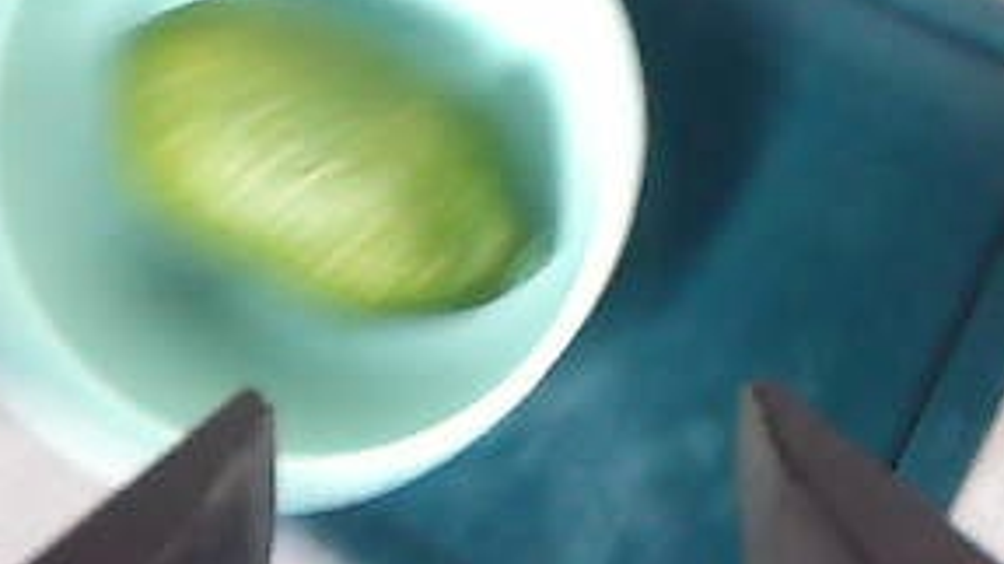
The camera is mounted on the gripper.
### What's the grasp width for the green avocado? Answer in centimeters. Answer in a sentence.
My estimate is 4.8 cm.

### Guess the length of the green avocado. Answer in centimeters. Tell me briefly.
Roughly 8.0 cm at its longest.

